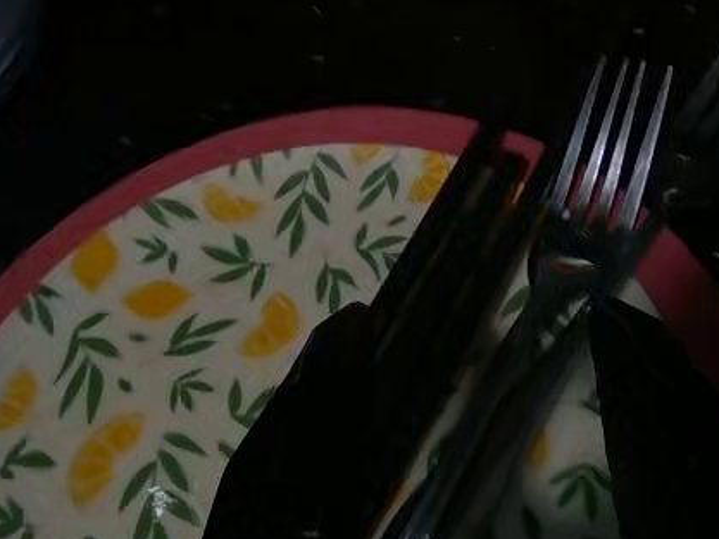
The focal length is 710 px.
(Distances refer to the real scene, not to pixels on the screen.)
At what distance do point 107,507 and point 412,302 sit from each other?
3.56 inches

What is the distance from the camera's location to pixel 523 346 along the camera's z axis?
6.83 inches

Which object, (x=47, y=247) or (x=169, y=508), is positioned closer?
(x=169, y=508)

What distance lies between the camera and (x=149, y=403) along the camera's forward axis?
0.195 metres

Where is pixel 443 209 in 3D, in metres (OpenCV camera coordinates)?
(0.023, -0.016, 0.188)

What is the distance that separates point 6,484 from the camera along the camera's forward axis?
188 millimetres

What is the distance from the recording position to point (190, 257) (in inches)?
8.62

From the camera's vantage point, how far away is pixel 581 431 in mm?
163

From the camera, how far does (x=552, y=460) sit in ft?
0.529

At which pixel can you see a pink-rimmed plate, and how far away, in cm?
(119, 317), 21.2 cm

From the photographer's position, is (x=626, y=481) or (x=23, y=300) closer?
(x=626, y=481)

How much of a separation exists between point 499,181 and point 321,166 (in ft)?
0.193

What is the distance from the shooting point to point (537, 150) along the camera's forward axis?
0.649ft

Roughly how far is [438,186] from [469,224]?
2.5 cm

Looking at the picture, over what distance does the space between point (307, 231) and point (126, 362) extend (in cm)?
6.3

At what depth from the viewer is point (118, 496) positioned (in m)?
0.182

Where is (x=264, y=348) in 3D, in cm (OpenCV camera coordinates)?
(-2.6, 2.2, 19.8)

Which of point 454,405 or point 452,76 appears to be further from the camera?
point 452,76
